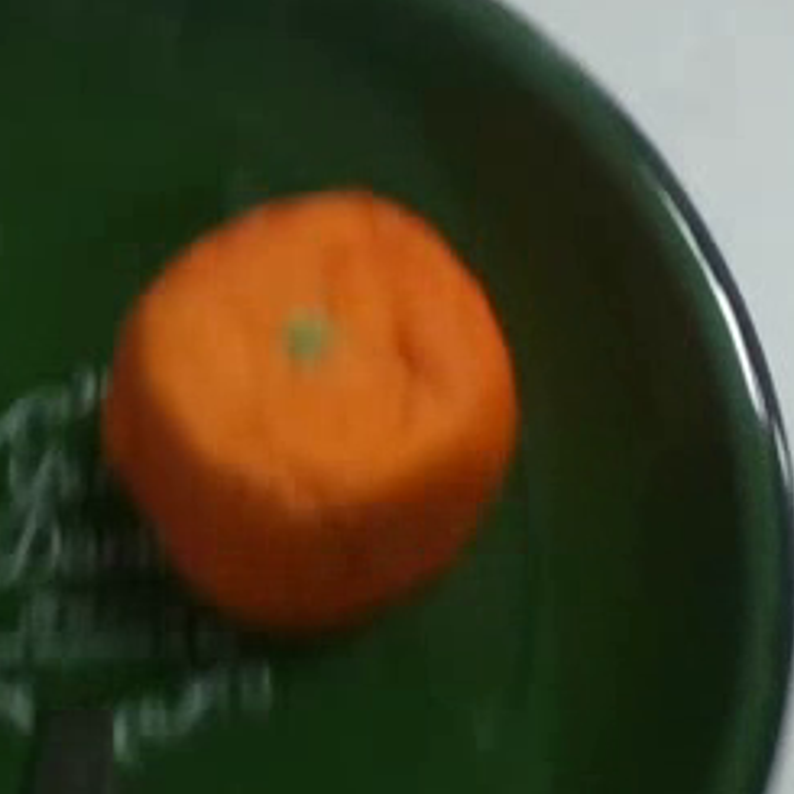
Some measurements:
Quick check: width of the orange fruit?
0.063 m.

